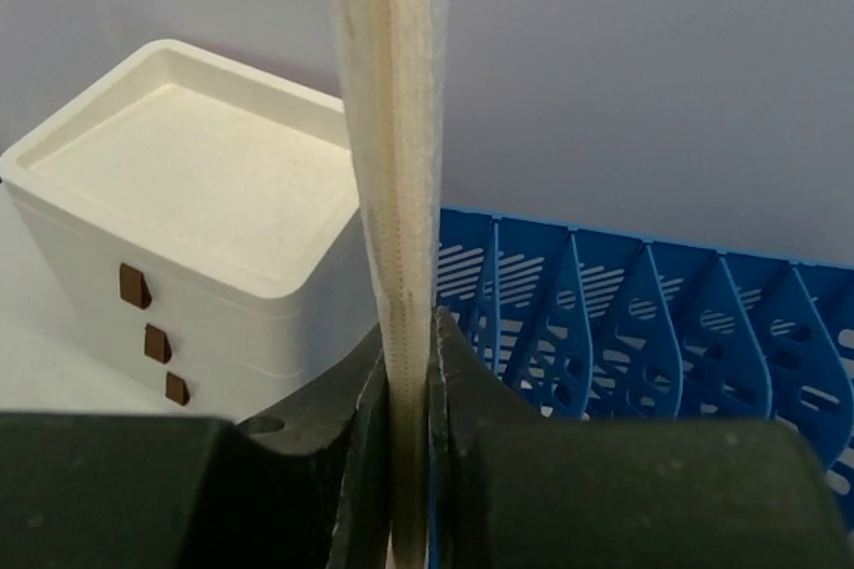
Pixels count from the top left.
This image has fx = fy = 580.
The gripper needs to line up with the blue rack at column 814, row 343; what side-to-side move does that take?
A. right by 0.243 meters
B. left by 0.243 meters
A.
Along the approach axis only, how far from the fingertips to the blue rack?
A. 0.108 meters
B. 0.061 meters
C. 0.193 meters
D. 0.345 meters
A.
